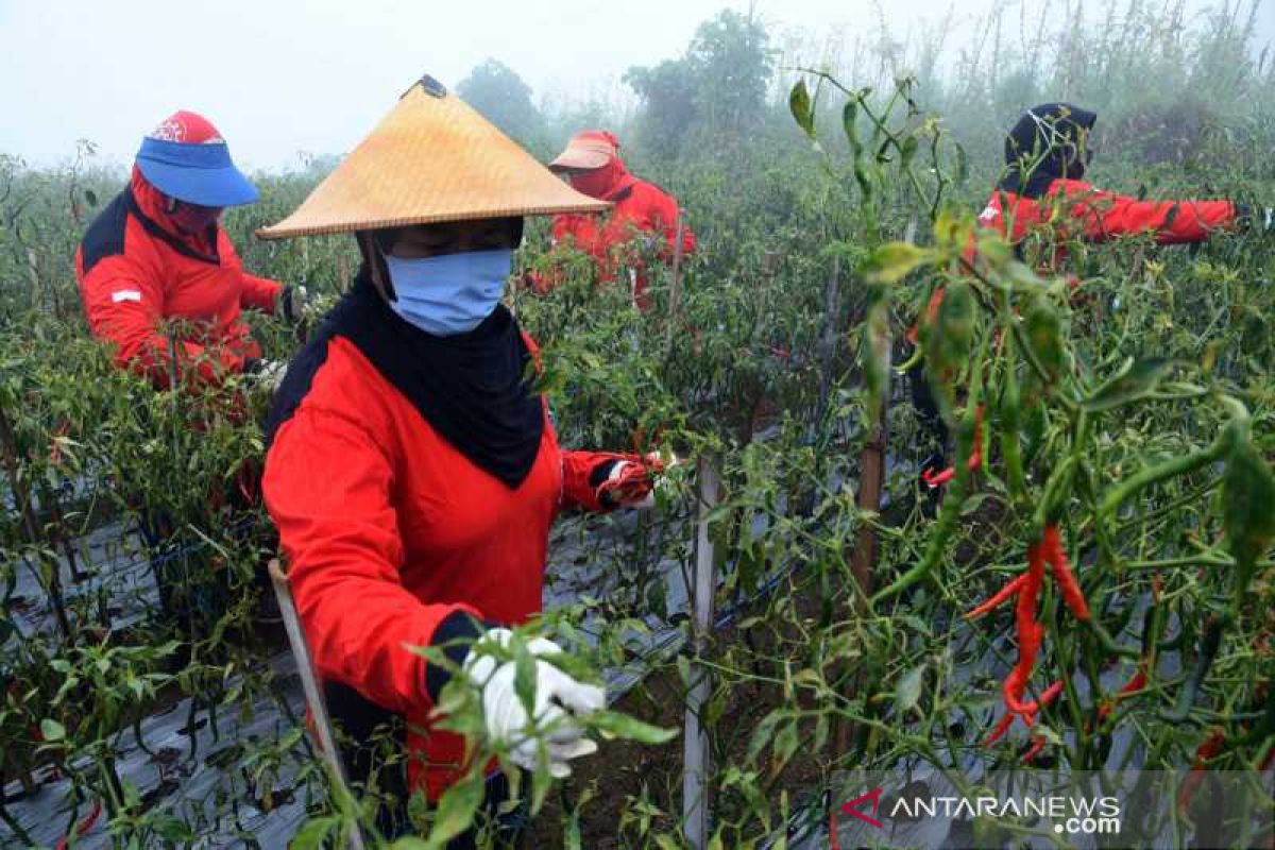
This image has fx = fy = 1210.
How far away from the viewer does the white cotton glove near (544, 703) sit?
[a] 0.70 meters [b] 1.07 meters
Answer: [b]
Say the depth of the red chili pepper near (1026, 632).
[a] 0.26 meters [b] 0.95 meters [c] 0.49 meters
Answer: [b]
What's the depth to the bamboo stake near (675, 286)?
[a] 14.39 meters [b] 6.69 meters [c] 1.44 meters [d] 3.11 meters
Answer: [d]
